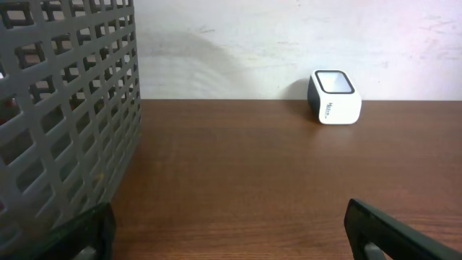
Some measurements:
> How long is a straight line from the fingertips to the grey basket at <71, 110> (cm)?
Roughly 16.9 centimetres.
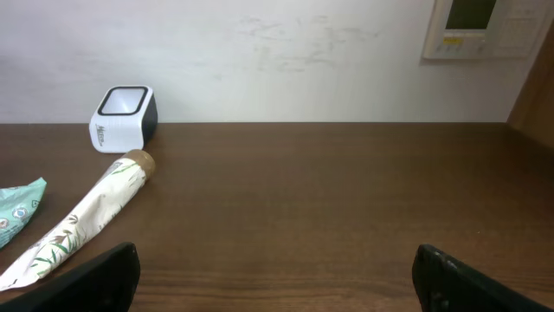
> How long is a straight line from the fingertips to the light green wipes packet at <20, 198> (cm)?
Roughly 38.7 centimetres.
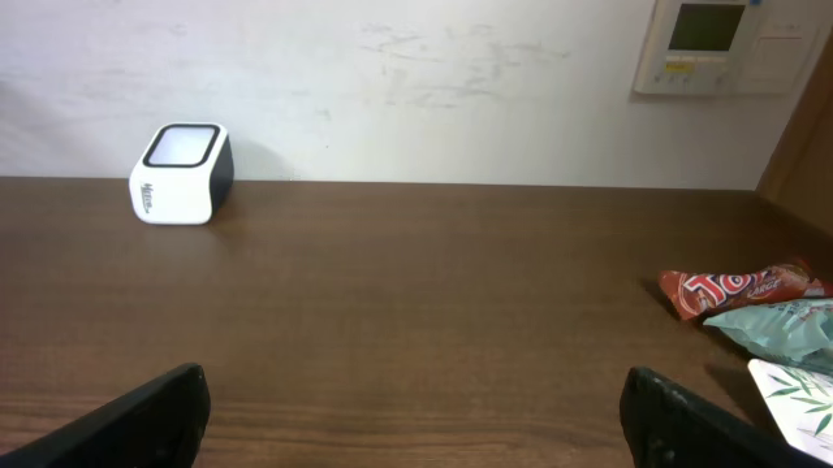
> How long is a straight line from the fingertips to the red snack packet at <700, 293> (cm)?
Roughly 37.4 centimetres.
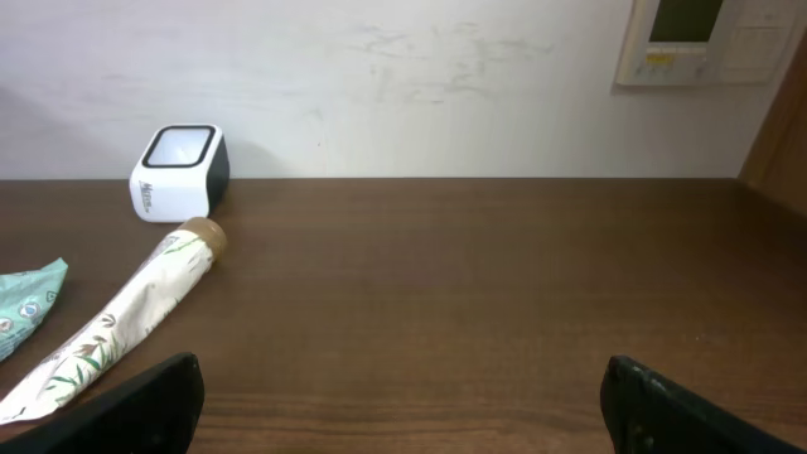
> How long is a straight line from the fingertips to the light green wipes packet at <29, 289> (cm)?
Roughly 38.8 centimetres.
